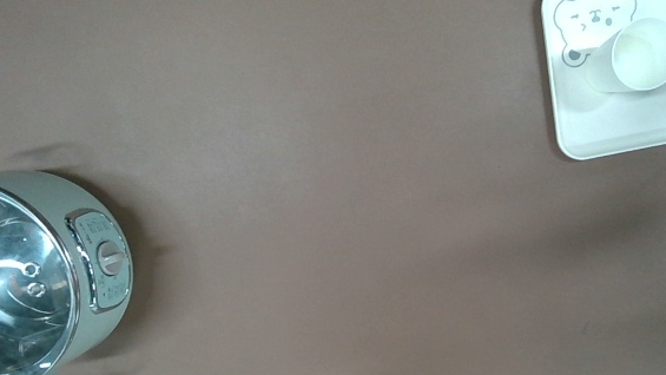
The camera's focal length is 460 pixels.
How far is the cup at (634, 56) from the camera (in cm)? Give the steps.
Physical size ≈ 7.7 cm
Edges: (634, 21), (634, 91)
Size in pixels = 91 - 21 = 70 px
Distance from the camera = focal length · physical size / size in pixels = 460 · 7.7 / 70 = 50.6 cm
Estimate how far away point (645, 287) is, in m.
0.627
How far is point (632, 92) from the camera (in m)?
0.581
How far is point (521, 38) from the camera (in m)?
0.570
